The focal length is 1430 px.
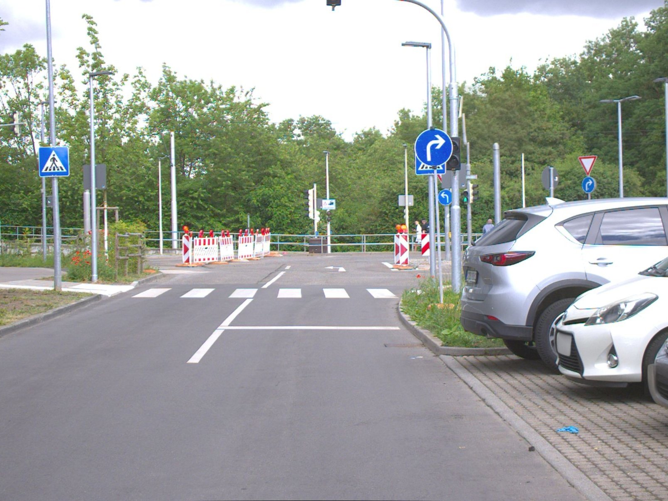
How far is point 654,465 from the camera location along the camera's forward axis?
345 inches

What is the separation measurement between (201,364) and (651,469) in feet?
25.4

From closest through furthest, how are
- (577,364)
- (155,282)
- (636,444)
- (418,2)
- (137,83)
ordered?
1. (636,444)
2. (577,364)
3. (418,2)
4. (155,282)
5. (137,83)

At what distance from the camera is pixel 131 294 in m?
31.2

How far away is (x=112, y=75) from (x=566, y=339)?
1146 inches

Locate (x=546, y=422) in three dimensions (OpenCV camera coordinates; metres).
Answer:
(1.61, 1.30, 10.89)

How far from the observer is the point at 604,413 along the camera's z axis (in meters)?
11.2

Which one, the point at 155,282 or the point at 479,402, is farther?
the point at 155,282

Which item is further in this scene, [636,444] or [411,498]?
[636,444]

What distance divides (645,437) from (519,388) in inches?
130

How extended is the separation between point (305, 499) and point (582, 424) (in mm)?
3288

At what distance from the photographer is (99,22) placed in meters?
39.5

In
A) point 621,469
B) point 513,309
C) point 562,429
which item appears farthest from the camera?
point 513,309

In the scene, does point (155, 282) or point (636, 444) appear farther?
point (155, 282)

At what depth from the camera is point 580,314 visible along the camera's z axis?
1192 cm

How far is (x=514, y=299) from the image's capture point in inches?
539

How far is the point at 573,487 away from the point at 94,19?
33.0 metres

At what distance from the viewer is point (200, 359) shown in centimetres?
1625

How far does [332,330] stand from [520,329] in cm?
745

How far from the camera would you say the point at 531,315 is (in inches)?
536

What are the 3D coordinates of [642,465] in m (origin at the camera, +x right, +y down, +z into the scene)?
(1.91, 1.32, 8.89)

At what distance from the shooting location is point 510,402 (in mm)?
12148

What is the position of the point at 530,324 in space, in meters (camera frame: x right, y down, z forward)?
(1.87, 0.70, 13.63)
